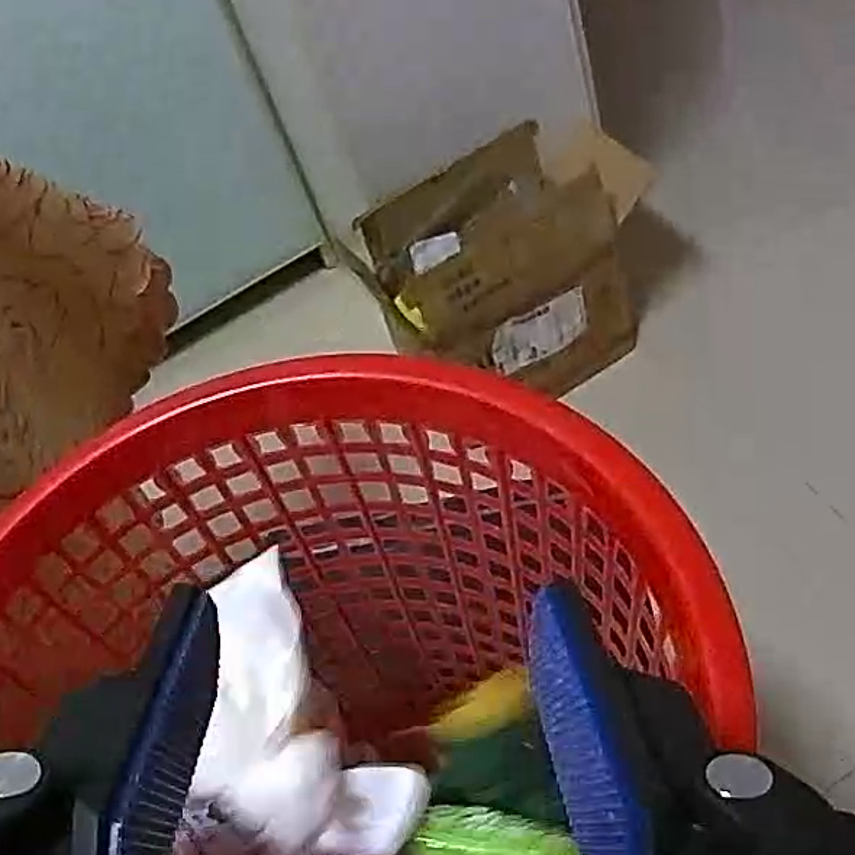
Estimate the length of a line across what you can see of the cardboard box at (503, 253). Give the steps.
True size ≈ 29.8 cm
Opposite edges: (362, 238), (621, 266)
Size in the image = √((621 − 362)² + (266 − 238)²) = 261 px
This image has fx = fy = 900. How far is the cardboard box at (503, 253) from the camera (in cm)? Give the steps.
Distance from the camera = focal length × true size / size in the image = 900 × 29.8 / 261 = 102.8 cm
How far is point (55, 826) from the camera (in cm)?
7.4
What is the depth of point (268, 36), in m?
0.969
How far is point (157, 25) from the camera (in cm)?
101.4
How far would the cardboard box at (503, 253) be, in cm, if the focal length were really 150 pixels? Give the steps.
Distance from the camera = focal length × true size / size in the image = 150 × 29.8 / 261 = 17.1 cm
